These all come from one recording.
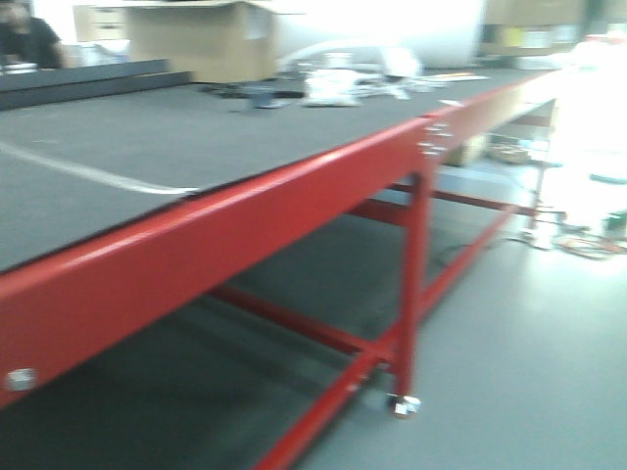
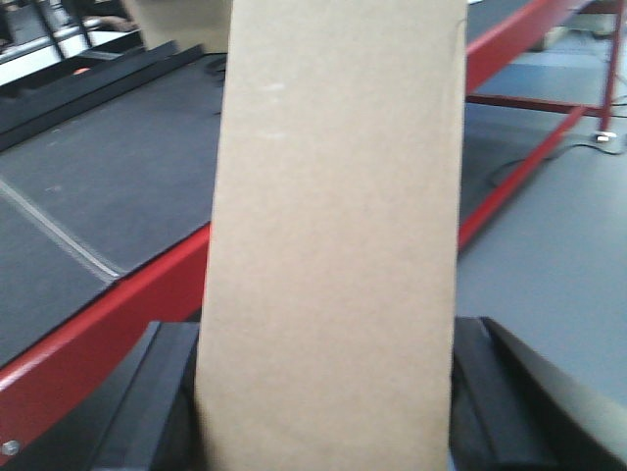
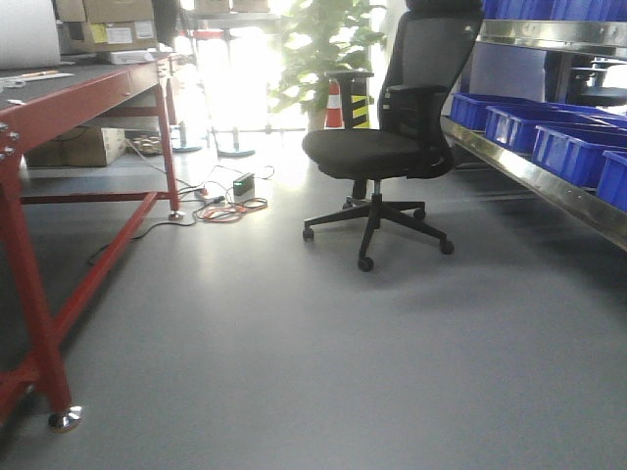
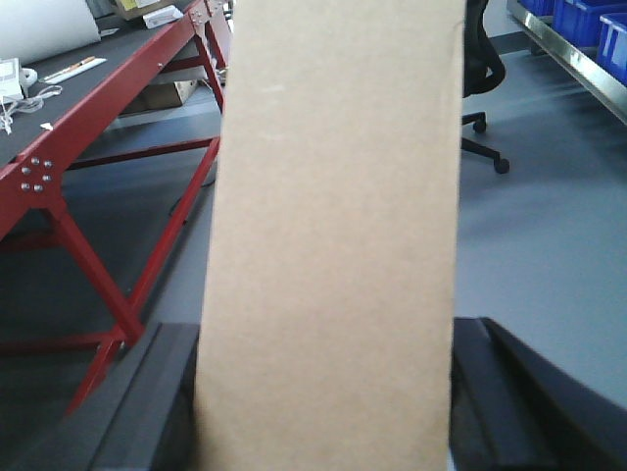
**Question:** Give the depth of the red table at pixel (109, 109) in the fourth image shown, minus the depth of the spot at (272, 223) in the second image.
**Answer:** 1.345 metres

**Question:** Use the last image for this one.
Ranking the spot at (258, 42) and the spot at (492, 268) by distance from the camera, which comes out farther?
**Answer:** the spot at (492, 268)

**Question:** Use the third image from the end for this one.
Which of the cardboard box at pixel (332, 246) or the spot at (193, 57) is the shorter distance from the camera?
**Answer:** the cardboard box at pixel (332, 246)

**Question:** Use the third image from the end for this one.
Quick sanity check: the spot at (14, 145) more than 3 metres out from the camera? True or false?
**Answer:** false

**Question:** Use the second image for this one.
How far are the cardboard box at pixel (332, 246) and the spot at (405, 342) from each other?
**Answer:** 0.022 metres

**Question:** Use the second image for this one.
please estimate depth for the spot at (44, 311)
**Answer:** 0.688 metres

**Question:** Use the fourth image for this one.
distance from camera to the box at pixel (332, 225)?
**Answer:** 0.090 metres

